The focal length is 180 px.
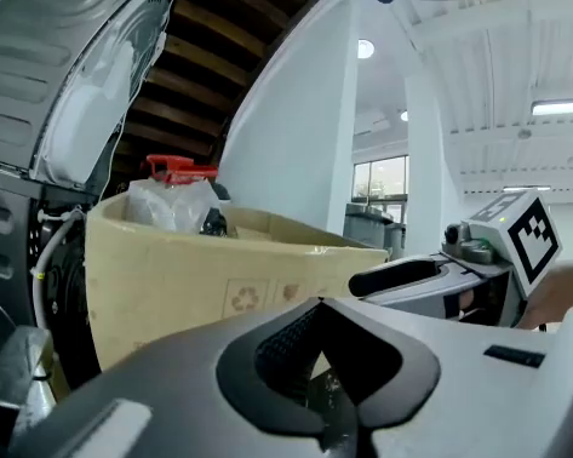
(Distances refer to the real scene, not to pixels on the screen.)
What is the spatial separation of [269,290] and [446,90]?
102.88 inches

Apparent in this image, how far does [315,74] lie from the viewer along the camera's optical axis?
80.3 centimetres

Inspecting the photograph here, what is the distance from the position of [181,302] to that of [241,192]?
4.046ft

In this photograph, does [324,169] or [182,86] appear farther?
[182,86]

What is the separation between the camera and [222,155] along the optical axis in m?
2.135

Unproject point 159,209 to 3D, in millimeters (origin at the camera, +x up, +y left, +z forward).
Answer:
(35, 254, 340)

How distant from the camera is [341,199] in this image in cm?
64.6

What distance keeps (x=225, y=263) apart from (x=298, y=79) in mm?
1231

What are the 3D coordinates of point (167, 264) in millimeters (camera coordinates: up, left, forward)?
(-36, 117, 172)

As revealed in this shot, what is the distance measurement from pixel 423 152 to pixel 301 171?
1.007m

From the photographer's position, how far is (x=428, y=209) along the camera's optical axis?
992mm

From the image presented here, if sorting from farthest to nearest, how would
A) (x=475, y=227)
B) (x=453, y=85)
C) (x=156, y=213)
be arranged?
(x=453, y=85)
(x=156, y=213)
(x=475, y=227)

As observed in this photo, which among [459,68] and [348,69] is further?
[459,68]

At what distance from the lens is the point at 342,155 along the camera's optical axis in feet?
2.094

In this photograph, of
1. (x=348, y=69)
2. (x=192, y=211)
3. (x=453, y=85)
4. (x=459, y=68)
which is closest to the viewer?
(x=192, y=211)

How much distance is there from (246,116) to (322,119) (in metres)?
1.275

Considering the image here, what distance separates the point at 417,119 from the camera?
1060mm

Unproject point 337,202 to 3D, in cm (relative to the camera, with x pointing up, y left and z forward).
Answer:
(9.4, -18.2, 63.6)

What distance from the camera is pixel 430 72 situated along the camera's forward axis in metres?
0.965

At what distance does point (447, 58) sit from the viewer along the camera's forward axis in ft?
2.838

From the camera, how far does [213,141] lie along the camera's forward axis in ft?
5.725

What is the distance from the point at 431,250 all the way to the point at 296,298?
3.817 feet

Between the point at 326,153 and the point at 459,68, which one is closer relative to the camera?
the point at 326,153
